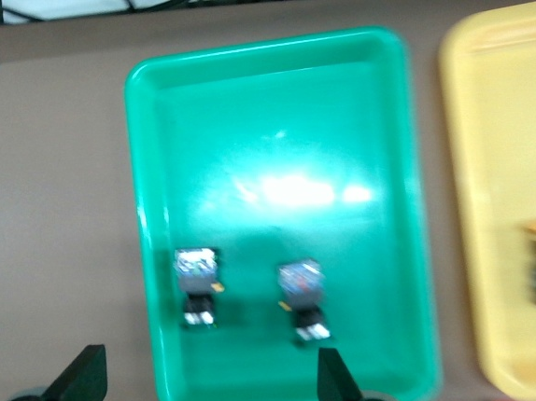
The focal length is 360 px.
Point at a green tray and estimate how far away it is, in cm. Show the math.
Pixel: (275, 103)
Opposite edges: (140, 244), (423, 213)
Apparent span = sqrt((423 - 140)^2 + (244 - 213)^2) = 285 px
Physical span ≈ 25.4 cm
Distance = focal length * physical span / apparent span = 360 * 25.4 / 285 = 32.1 cm
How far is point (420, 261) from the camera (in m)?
0.314
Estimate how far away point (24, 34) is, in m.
0.364
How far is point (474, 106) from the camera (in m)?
0.325
